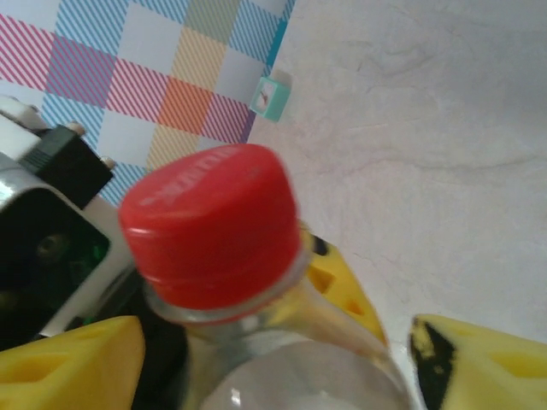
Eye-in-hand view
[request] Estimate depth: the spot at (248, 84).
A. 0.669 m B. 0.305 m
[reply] A
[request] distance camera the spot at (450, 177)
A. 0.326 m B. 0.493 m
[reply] A
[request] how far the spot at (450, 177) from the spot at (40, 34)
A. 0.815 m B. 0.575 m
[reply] B
